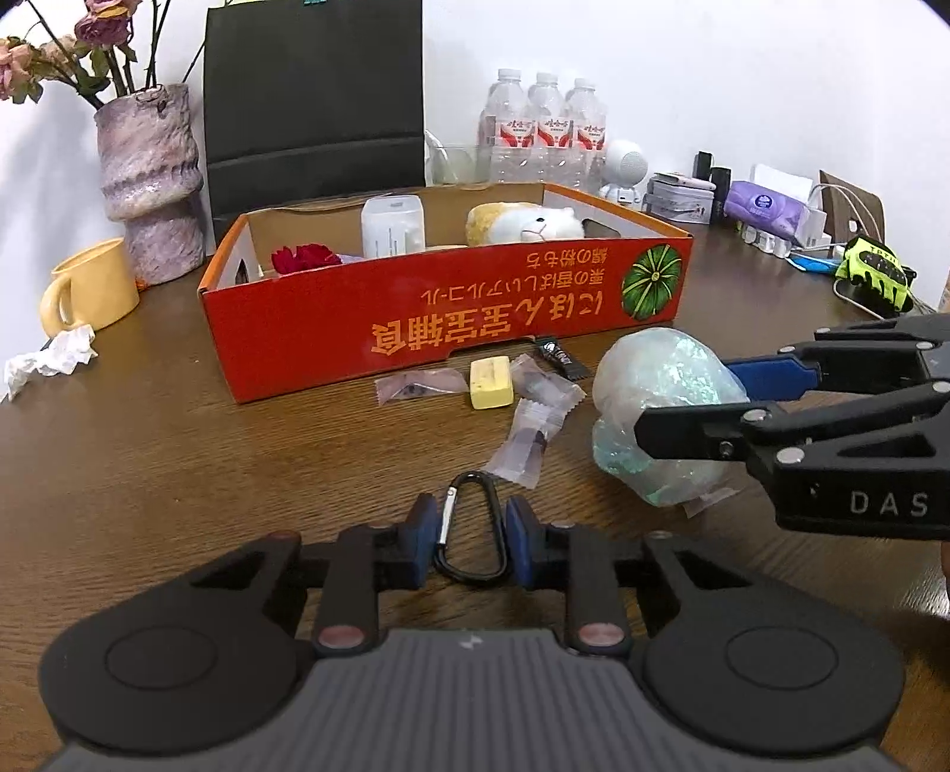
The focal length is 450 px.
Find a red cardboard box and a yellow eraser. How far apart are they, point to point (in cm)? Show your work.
Red cardboard box: at (416, 320), depth ≈ 24.9 cm
Yellow eraser: at (489, 383), depth ≈ 23.4 cm
Offset in the image plane ≈ 5.4 cm
Depth offset = 24.9 - 23.4 = 1.5 cm
Distance = √(offset in the image plane² + depth offset²) = √(5.4² + 1.5²) = 5.6 cm
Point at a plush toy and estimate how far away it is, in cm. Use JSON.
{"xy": [522, 223], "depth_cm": 34.8}
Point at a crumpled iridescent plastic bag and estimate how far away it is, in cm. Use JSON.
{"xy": [661, 369], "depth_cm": 15.5}
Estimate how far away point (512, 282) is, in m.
0.258
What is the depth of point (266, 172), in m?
0.418
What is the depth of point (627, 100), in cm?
61.0
